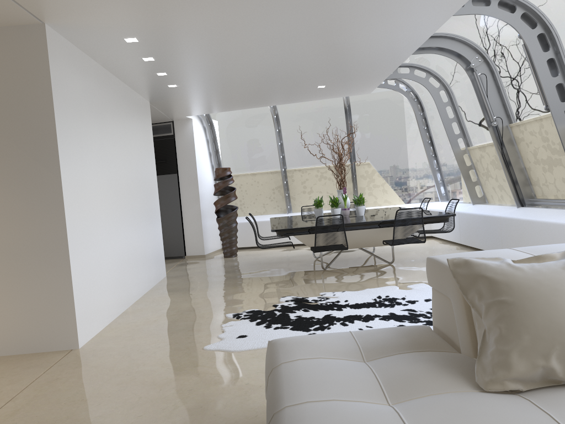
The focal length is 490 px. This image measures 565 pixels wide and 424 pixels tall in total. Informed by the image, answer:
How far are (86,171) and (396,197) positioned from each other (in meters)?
7.32

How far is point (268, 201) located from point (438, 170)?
3.80 meters

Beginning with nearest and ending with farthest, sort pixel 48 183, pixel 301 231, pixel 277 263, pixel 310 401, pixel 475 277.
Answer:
pixel 310 401
pixel 475 277
pixel 48 183
pixel 301 231
pixel 277 263

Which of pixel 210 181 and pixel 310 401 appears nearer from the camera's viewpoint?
pixel 310 401

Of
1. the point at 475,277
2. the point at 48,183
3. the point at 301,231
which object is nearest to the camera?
the point at 475,277

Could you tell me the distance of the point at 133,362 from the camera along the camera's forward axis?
390 centimetres

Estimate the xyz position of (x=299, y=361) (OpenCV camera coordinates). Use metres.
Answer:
(0.08, 0.68, 2.24)

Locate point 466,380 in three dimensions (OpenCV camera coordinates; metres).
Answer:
(0.71, 0.65, 1.90)

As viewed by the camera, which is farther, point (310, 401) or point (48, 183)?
point (48, 183)

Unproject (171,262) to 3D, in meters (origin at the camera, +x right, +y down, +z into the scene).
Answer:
(-2.25, 1.02, 9.92)

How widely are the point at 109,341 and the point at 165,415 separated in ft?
6.28

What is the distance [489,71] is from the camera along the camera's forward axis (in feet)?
22.7

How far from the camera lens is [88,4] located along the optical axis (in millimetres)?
3969

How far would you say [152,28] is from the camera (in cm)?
466

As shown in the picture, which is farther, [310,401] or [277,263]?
[277,263]

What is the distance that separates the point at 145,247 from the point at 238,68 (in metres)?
2.83

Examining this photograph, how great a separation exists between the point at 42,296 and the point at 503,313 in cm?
393

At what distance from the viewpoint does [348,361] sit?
7.33 ft

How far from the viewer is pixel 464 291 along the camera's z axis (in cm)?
204

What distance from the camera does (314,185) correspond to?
1098 cm

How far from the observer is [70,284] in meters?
4.39

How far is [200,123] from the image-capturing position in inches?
415

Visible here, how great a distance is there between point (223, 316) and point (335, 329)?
1393 millimetres
